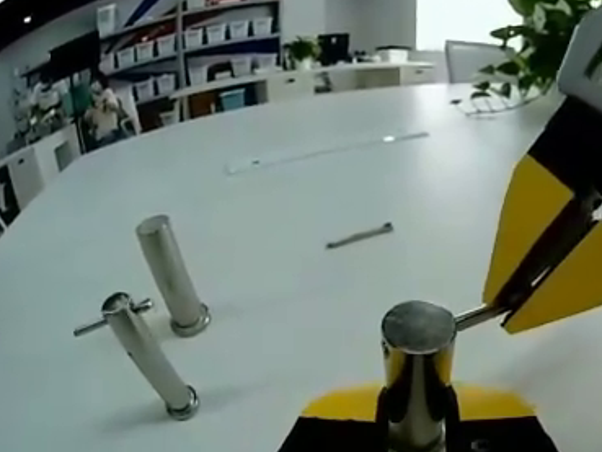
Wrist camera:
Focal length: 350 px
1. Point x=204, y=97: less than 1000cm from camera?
yep
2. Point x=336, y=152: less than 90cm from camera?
yep
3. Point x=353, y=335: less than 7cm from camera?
nope
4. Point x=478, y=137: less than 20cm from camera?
nope
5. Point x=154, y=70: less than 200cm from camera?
nope
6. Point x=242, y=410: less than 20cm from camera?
yep
